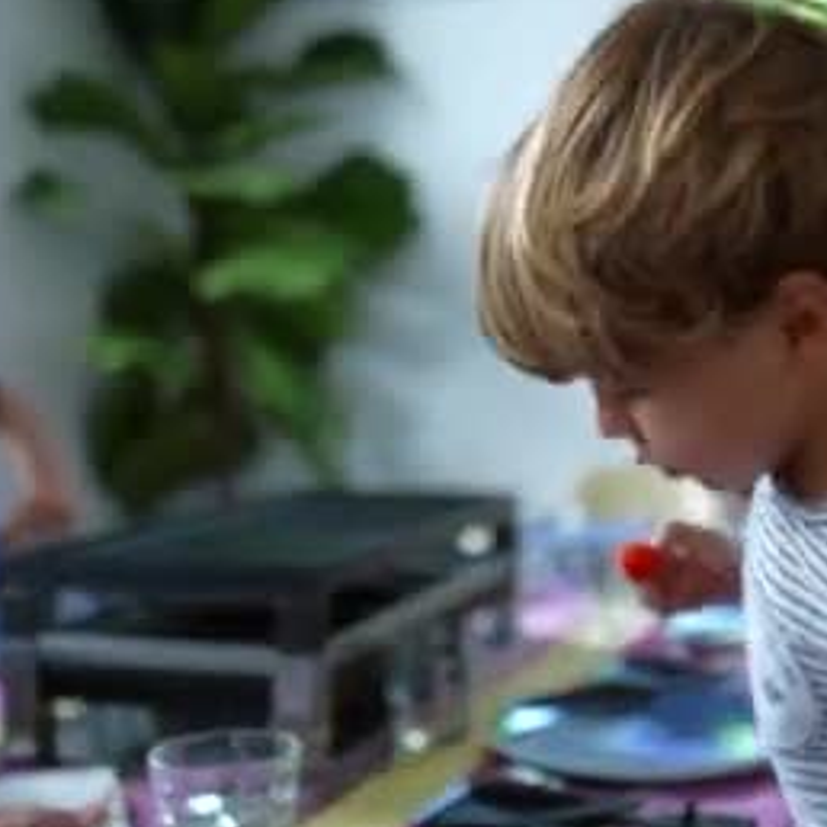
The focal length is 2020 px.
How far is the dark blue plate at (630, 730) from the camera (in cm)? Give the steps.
Edge pixels: (496, 730), (755, 730)
True size ≈ 19.8 cm
Size in pixels = 755 - 496 = 259 px
Depth = focal length · true size / size in pixels = 2020 · 19.8 / 259 = 154.4 cm
